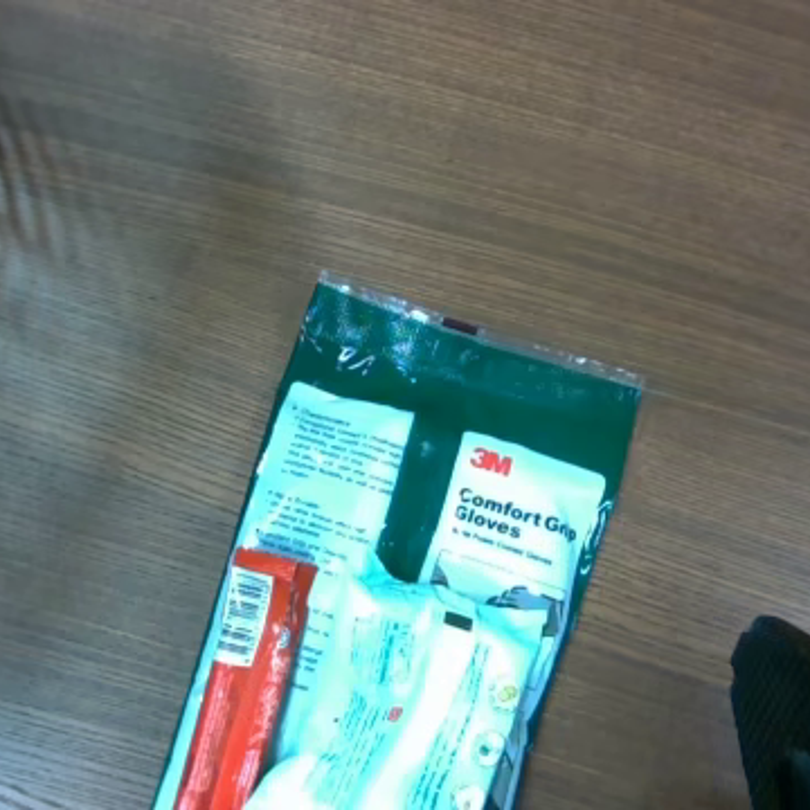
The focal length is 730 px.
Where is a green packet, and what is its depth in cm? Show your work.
Location: (451, 435)
Edge pixels: (241, 521), (573, 628)
Span in the image = sqrt((573 - 241)**2 + (628 - 521)**2) = 349 px
Physical span ~ 13.7 cm
Distance from the camera = focal length * physical span / span in the image = 730 * 13.7 / 349 = 28.7 cm
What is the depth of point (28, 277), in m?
0.307
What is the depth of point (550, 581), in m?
0.287
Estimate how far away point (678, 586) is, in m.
0.293
